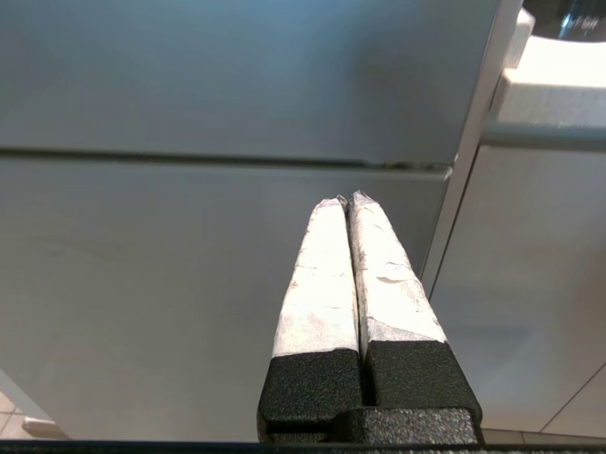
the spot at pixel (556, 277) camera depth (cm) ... 46.1
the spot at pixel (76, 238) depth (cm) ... 39.4
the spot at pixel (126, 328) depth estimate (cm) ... 52.8
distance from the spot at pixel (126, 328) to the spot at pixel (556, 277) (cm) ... 52.7
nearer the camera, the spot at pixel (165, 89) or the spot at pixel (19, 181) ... spot at pixel (165, 89)
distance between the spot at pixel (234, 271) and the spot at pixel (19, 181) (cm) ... 20.3
